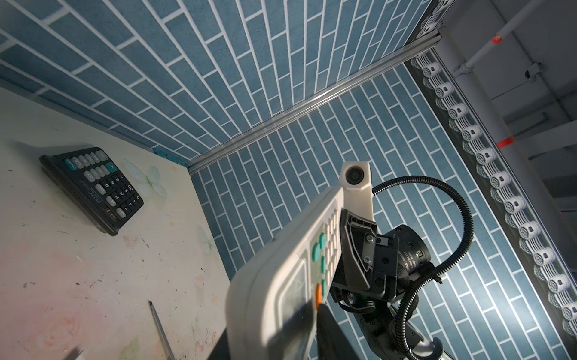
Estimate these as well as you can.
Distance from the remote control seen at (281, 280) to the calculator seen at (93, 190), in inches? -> 14.6
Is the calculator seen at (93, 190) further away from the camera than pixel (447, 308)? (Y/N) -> N.
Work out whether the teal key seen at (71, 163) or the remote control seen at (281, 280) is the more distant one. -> teal key
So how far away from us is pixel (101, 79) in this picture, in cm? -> 35.0
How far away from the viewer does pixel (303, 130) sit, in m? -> 0.722
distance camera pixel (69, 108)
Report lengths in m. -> 0.372
